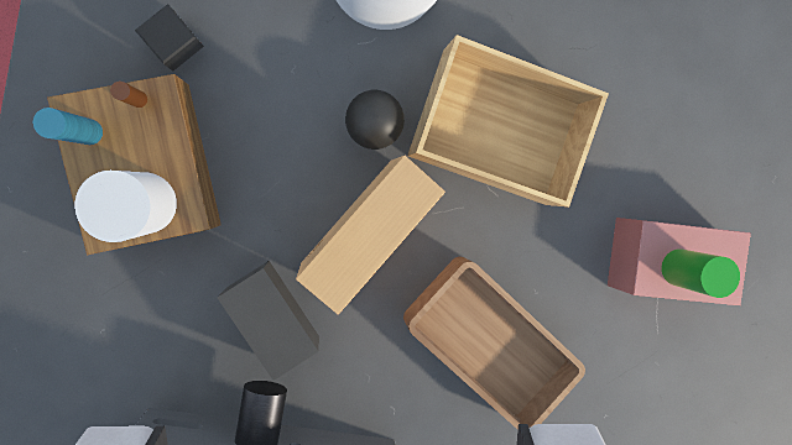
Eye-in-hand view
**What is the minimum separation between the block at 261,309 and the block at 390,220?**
Around 1.9 centimetres

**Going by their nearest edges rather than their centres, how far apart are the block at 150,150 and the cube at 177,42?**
Around 1.1 centimetres

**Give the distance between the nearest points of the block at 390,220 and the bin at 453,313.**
Around 5.1 centimetres

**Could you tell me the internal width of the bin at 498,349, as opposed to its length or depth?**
Around 6.1 centimetres

